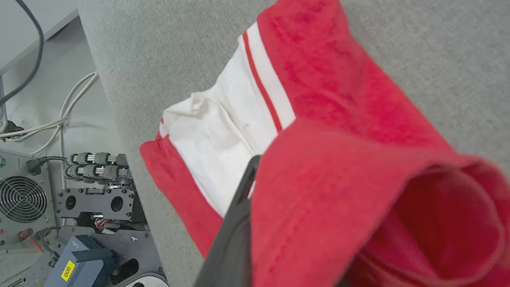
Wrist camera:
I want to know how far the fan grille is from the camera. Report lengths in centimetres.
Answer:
59.9 centimeters.
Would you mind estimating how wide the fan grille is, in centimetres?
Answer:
11.2 centimeters.
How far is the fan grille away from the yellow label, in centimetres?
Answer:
31.0 centimeters.
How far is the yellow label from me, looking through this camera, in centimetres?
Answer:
42.3 centimeters.
